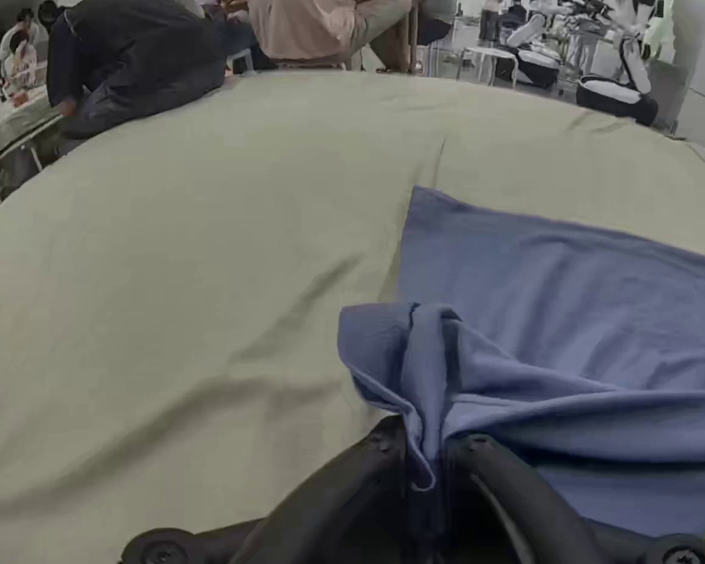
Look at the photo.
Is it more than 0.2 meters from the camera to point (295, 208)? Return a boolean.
true
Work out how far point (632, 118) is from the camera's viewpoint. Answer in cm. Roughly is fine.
It's about 190 centimeters away.
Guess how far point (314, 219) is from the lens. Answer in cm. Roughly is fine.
It's about 34 centimeters away.
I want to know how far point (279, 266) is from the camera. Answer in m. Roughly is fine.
Approximately 0.29 meters.
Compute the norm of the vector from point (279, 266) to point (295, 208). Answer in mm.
90 millimeters or so.
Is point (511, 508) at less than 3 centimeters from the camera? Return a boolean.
false
